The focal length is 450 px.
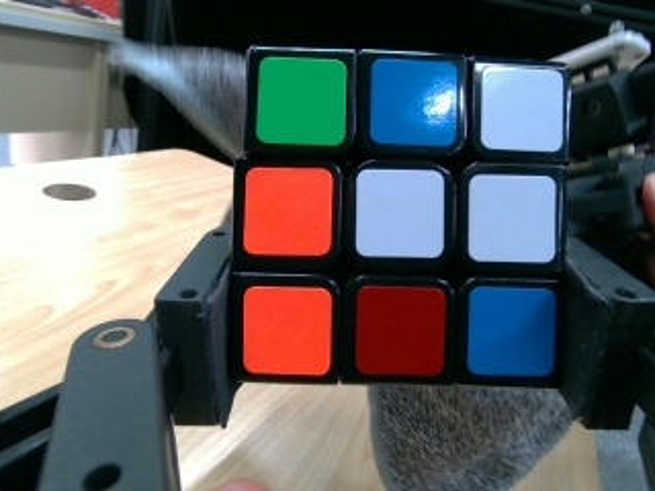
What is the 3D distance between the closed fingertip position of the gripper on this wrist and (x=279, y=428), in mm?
170

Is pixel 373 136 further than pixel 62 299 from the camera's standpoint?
No

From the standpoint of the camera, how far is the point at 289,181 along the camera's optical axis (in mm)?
78

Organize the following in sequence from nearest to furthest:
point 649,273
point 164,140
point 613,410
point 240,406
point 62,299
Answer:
point 613,410, point 649,273, point 240,406, point 62,299, point 164,140

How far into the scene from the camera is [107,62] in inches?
65.31

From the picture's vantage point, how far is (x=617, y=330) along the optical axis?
6.2 cm

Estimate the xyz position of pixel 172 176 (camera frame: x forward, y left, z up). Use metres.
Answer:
(0.571, 0.197, 0.088)

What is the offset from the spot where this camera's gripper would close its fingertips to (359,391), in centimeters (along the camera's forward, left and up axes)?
(17.9, -0.9, -8.9)

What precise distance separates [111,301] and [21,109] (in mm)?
1534

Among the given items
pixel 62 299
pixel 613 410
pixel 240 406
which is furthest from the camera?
pixel 62 299

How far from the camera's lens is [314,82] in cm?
7.6

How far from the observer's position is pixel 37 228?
38.0 centimetres

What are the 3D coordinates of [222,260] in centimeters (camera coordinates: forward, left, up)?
(8.5, 2.0, -0.3)

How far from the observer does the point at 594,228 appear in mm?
170

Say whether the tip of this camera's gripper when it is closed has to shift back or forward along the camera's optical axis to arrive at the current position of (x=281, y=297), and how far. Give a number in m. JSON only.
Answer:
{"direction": "back", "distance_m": 0.035}

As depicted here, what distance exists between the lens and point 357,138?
3.05 inches

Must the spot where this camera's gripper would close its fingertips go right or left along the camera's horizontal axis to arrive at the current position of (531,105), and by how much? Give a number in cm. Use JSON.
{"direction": "right", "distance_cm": 2.4}

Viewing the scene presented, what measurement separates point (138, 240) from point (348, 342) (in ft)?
1.211

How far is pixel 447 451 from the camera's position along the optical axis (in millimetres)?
146

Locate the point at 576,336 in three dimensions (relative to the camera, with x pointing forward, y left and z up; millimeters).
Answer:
(71, -40, -15)

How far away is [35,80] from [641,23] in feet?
5.656

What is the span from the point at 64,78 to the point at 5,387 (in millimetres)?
1657

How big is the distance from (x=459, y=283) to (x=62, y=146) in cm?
192.7

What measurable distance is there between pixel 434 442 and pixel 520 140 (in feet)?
0.357

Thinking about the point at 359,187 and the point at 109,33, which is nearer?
the point at 359,187

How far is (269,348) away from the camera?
79mm

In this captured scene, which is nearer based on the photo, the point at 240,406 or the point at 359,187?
the point at 359,187
